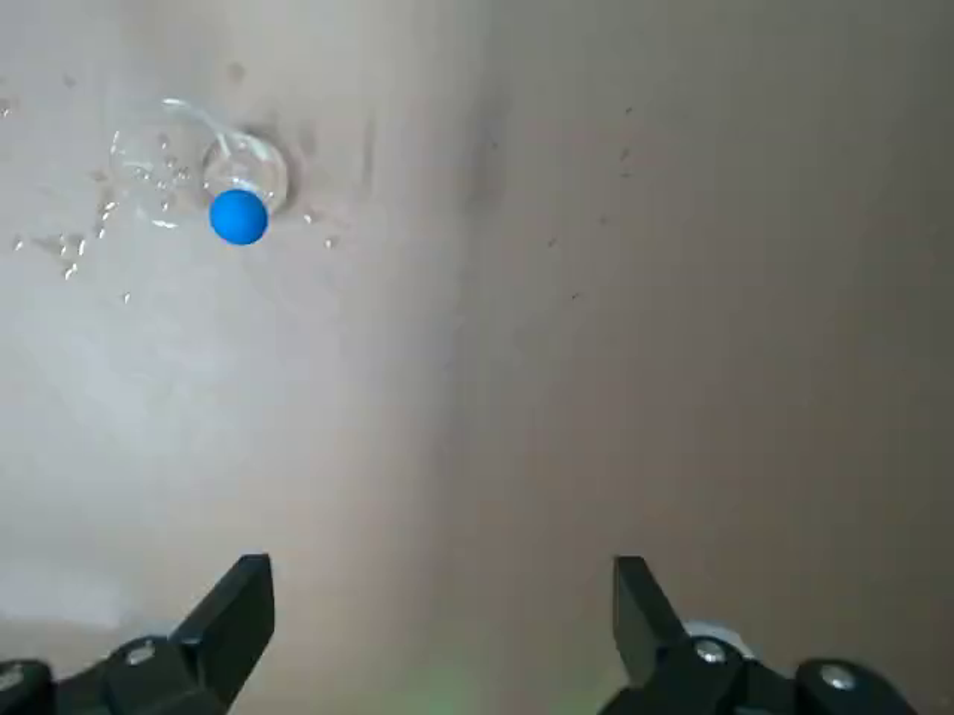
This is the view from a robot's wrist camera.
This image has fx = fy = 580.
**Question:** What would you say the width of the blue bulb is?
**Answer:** 34 mm.

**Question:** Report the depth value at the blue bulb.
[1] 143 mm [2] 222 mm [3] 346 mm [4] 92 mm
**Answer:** [3]

